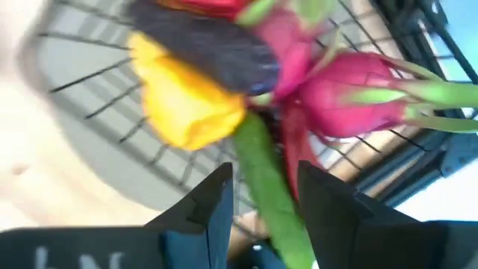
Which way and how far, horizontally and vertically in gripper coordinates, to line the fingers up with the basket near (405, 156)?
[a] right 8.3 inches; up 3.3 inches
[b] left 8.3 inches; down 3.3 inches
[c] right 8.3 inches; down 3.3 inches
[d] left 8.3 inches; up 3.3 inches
[c]
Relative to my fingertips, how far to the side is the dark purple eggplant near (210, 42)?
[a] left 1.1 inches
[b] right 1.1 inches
[a]
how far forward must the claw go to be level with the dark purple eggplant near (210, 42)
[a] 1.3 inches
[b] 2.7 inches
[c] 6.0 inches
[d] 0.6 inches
[b]
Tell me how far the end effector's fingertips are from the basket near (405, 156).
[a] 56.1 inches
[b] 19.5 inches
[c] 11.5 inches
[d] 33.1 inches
[c]
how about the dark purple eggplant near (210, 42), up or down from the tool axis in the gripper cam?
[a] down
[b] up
[b]
